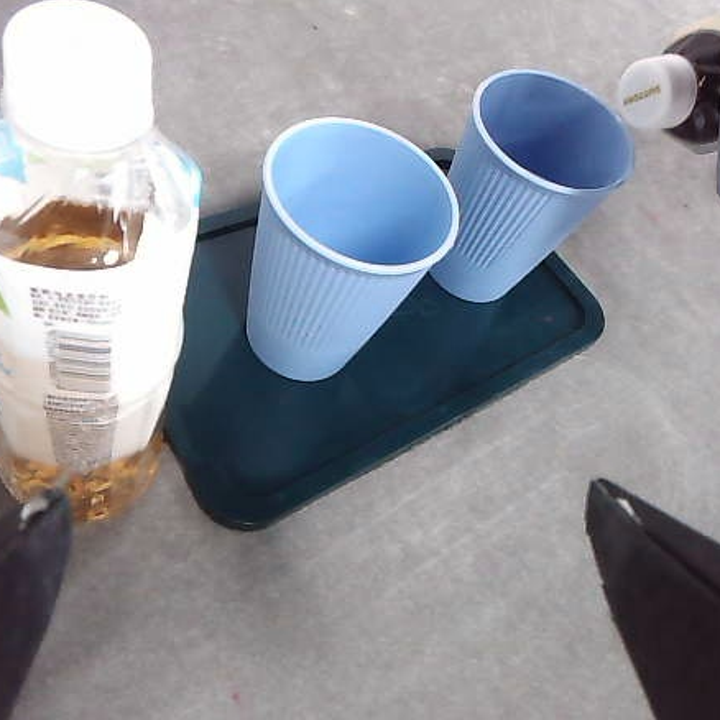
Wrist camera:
**The white cap @ (76, 55) is how far from the camera? Measure in mm. A rough figure will do.**
157mm.

**Tell me if the white cap @ (76, 55) is wider than 10mm. True or false?**
True.

**What distance is the black tray from the camera at? Measure in mm. A rough figure will do.**
347mm.

